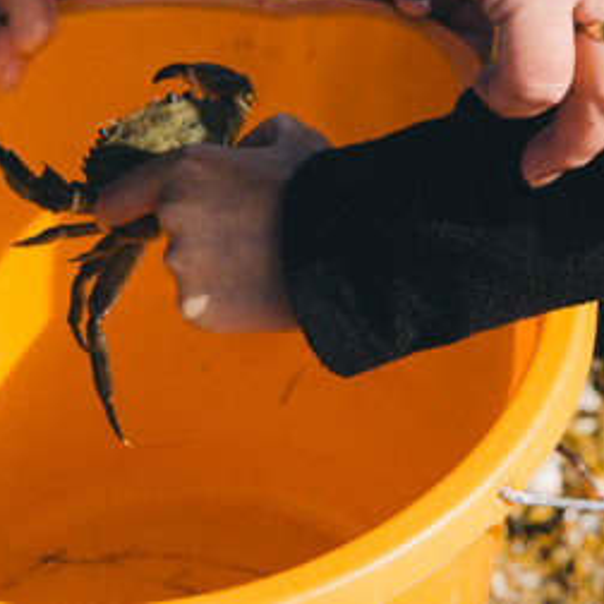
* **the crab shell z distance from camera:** 24.3 inches
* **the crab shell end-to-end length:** 2.4 inches
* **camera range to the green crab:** 24.2 inches
